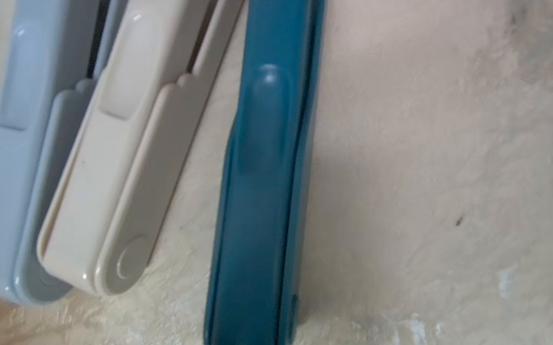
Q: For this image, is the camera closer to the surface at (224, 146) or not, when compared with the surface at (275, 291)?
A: no
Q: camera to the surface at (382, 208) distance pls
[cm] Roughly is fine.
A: ~13 cm
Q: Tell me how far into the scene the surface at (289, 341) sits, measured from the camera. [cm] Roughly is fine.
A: ~11 cm
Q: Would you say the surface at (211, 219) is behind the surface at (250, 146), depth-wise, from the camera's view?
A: yes
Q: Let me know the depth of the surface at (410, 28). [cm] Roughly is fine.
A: ~13 cm
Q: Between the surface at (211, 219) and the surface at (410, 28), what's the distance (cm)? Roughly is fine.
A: ~11 cm
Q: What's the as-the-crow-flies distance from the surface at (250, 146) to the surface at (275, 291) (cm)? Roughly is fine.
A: ~4 cm
